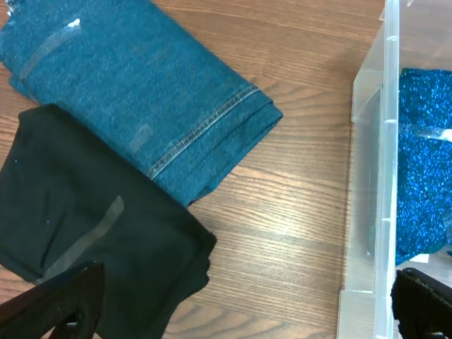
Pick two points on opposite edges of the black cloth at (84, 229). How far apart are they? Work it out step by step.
Physical span ≈ 22.6 cm
Opposite edges: (4, 164), (177, 304)
Span in the image = √((177 − 4)² + (304 − 164)²) = 223 px
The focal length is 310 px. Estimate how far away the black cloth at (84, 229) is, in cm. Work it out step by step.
Depth = focal length × physical span ÷ span in the image = 310 × 22.6 ÷ 223 = 31.4 cm
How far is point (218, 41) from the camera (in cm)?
41.3
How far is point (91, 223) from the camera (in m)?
0.30
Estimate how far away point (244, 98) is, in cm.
34.5
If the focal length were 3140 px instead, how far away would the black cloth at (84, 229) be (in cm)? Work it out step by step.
Depth = focal length × physical span ÷ span in the image = 3140 × 22.6 ÷ 223 = 318.2 cm
